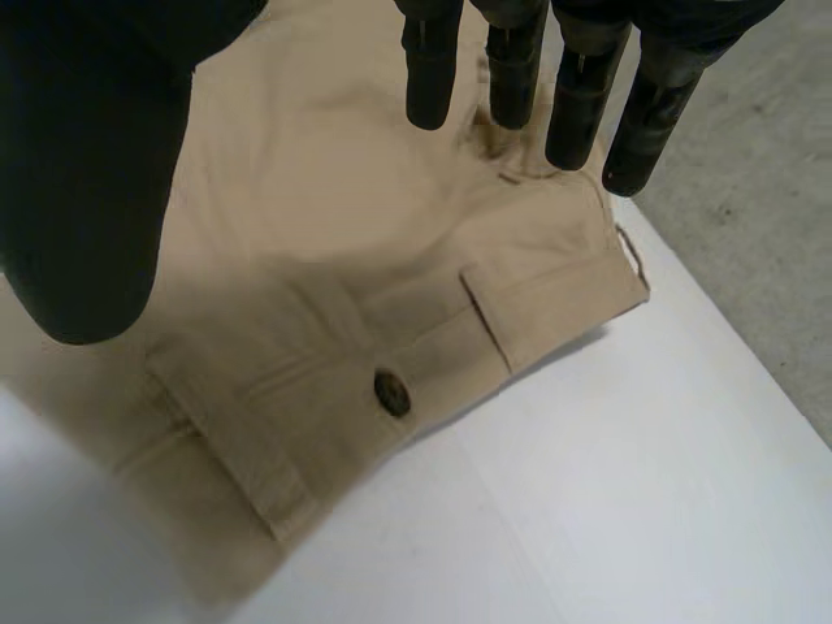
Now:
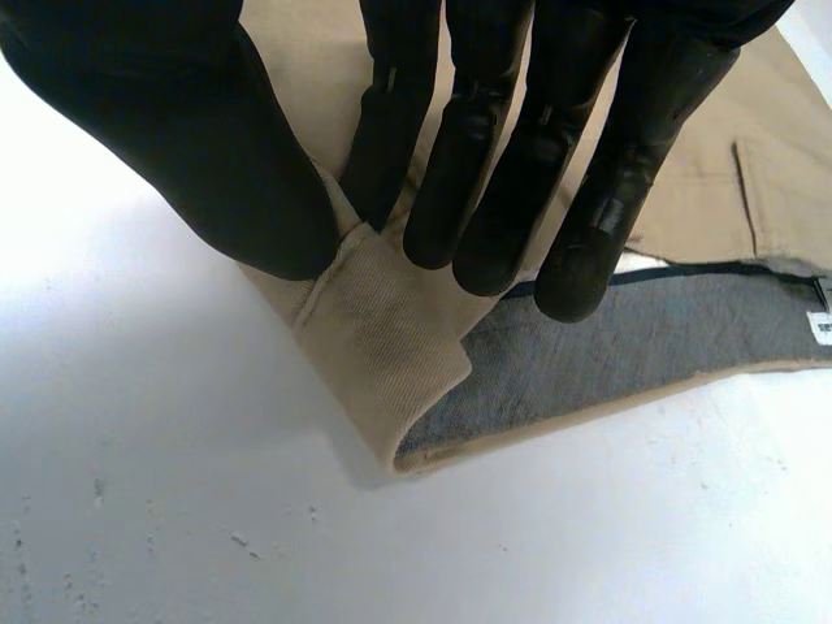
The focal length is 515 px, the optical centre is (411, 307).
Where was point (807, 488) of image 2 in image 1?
[516, 525]
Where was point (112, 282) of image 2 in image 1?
out of view
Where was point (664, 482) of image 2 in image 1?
[375, 558]
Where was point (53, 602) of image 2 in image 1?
out of view
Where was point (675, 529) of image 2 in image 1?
[385, 600]
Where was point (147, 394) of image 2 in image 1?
out of view
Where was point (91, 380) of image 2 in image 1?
out of view
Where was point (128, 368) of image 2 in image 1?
out of view
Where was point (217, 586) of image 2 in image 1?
out of view
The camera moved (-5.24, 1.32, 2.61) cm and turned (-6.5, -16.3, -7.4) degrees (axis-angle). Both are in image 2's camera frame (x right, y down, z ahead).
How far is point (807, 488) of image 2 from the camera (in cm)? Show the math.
Match in image 1: (516, 525)
Lens distortion: small
Without the rotation = (516, 525) rotated by (6.5, 16.3, 7.4) degrees = (645, 498)
Shift in x = 645 - 807 = -162 px
Pixels from centre = 645 - 411 = 234 px
Depth = (focal length * move right - pixels from centre * move ahead) / shift = (515 * (-5.24) - 234 * 2.61) / (-162) = (-2698.6 - 610.74) / (-162) = -3309.34 / (-162) = 20.4 cm
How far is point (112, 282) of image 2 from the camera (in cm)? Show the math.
Match in image 1: out of view, so can't triangulate
Depth ~ 11.8 cm
